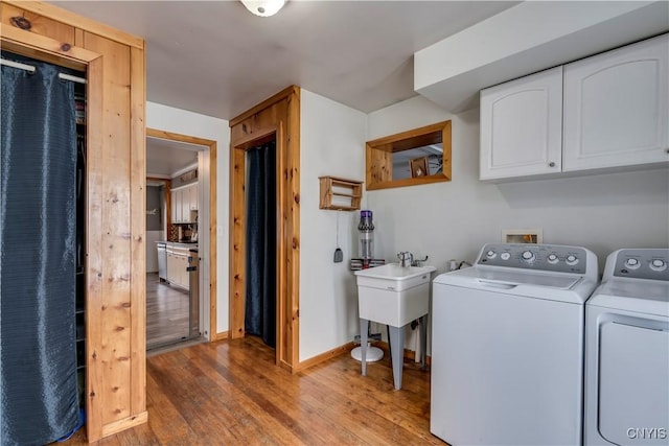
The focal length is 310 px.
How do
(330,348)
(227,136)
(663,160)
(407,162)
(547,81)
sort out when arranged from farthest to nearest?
1. (407,162)
2. (227,136)
3. (330,348)
4. (547,81)
5. (663,160)

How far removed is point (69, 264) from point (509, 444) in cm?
245

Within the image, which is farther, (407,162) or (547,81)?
(407,162)

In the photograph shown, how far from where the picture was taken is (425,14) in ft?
5.47

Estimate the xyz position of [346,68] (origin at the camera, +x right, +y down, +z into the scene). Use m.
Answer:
(0.09, -1.13, 2.26)

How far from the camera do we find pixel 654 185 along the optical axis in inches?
66.4

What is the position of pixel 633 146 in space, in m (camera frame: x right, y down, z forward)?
(1.42, -0.36, 1.47)

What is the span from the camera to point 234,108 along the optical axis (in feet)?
9.81

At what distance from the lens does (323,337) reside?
2.79 metres

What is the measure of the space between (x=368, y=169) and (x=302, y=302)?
1458mm

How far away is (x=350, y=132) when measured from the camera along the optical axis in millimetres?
3039

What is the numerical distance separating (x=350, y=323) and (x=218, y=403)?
1.36 metres

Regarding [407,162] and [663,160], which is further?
[407,162]

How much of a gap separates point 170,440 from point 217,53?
236 cm

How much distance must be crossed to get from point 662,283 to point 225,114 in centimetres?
344

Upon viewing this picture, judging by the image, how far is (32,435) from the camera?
1.62 metres

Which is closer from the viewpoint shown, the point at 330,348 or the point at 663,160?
the point at 663,160

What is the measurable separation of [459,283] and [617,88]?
122 centimetres

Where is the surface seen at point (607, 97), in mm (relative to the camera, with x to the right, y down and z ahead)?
(1351, -620, 1532)

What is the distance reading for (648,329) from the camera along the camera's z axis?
1.17 metres

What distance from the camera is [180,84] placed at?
2.47 metres

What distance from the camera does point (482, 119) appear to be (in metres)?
1.98

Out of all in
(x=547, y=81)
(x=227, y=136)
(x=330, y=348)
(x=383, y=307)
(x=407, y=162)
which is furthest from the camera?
(x=407, y=162)
